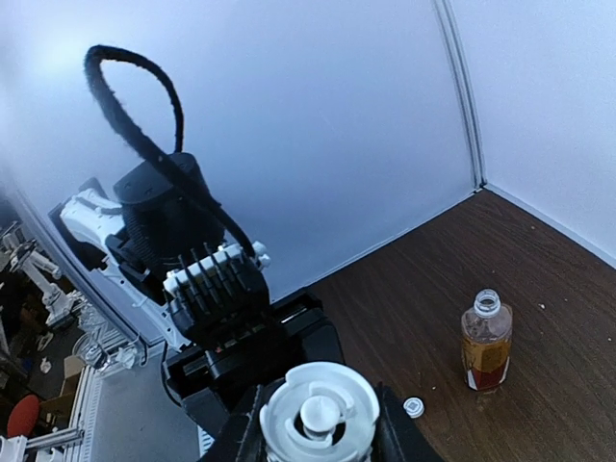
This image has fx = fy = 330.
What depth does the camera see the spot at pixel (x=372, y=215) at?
77.3 cm.
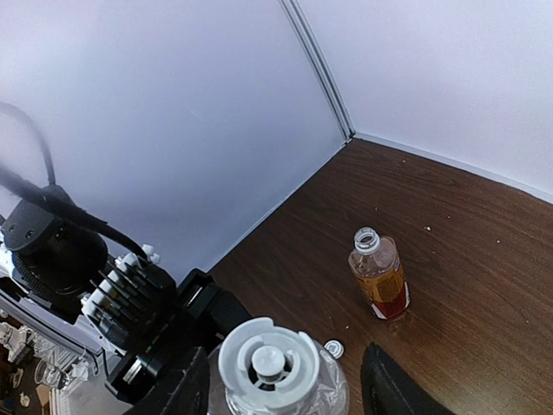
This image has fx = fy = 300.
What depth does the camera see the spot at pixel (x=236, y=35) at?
59.8 cm.
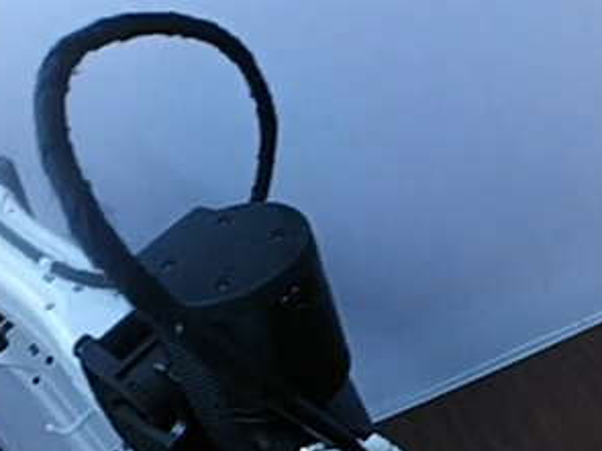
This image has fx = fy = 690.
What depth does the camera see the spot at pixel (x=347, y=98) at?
66.0 cm.
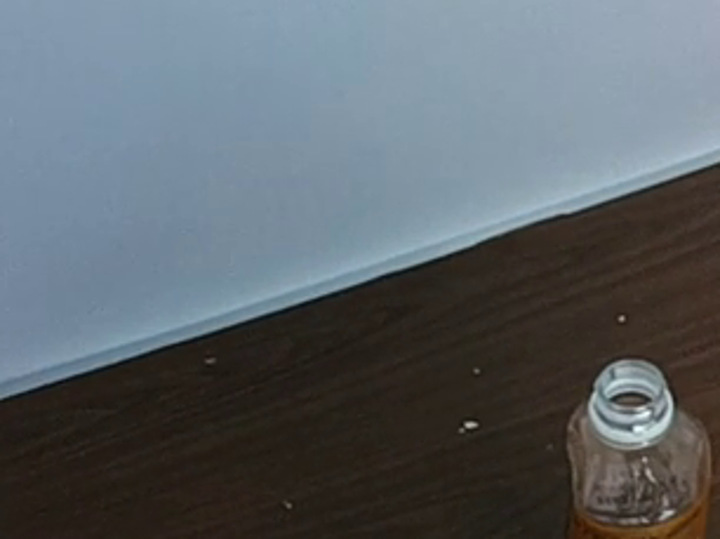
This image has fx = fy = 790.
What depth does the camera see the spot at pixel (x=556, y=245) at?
62.4 cm.
